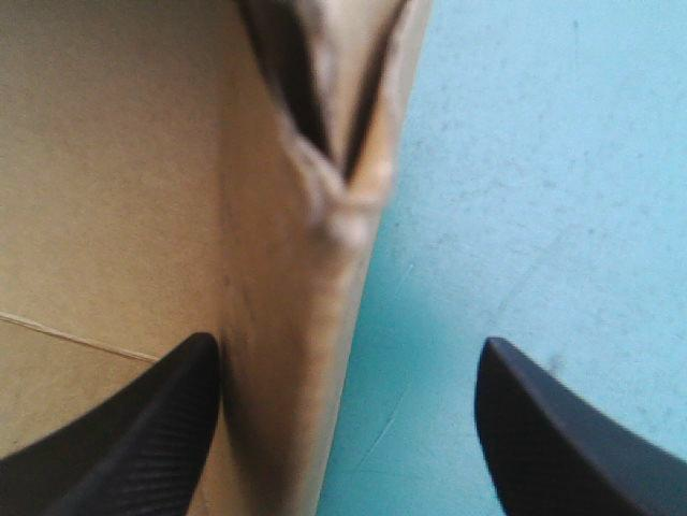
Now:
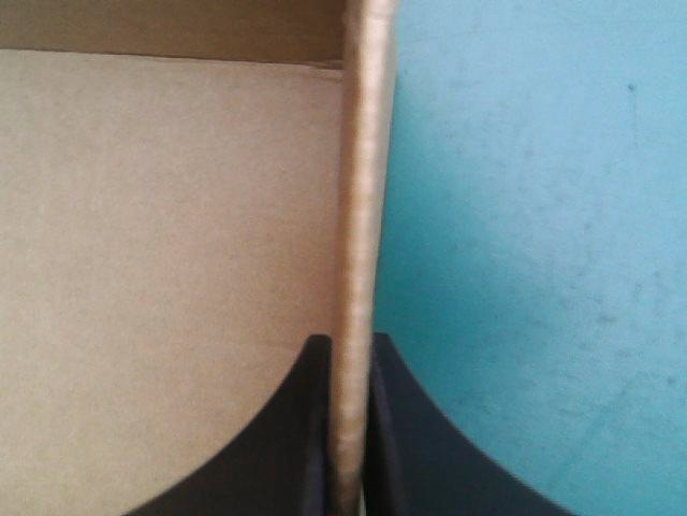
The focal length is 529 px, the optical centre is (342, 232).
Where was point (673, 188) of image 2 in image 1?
[600, 94]
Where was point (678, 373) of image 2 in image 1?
[598, 226]
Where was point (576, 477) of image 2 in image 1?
[520, 301]
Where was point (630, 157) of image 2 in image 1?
[573, 70]
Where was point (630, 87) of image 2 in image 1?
[575, 23]
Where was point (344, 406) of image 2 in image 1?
moved
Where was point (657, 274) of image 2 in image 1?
[586, 153]
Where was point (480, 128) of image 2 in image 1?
[471, 39]
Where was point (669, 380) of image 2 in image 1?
[590, 230]
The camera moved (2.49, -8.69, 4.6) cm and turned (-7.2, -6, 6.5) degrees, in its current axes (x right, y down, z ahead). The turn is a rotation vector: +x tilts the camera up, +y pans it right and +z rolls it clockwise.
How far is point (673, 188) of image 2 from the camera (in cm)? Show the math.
Match in image 1: (600, 94)
Lens distortion: small
Corrected for the turn = (600, 94) rotated by (7.2, 6, -6.5) degrees = (663, -26)
Shift in y = -26 − 188 = -214 px
Pixels from centre = -26 − 232 = -258 px
Depth = (focal length × move down − pixels from centre × move ahead) / shift = (529 × (-8.69) − (-258) × 4.6) / (-214) = (-4597.01 − (-1186.8)) / (-214) = -3410.21 / (-214) = 15.9 cm
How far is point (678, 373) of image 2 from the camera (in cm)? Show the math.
Match in image 1: (598, 226)
Lens distortion: small
Corrected for the turn = (598, 226) rotated by (7.2, 6, -6.5) degrees = (668, 122)
Shift in y = 122 − 373 = -251 px
Pixels from centre = 122 − 232 = -110 px
Depth = (focal length × move down − pixels from centre × move ahead) / shift = (529 × (-8.69) − (-110) × 4.6) / (-251) = (-4597.01 − (-506)) / (-251) = -4091.01 / (-251) = 16.3 cm
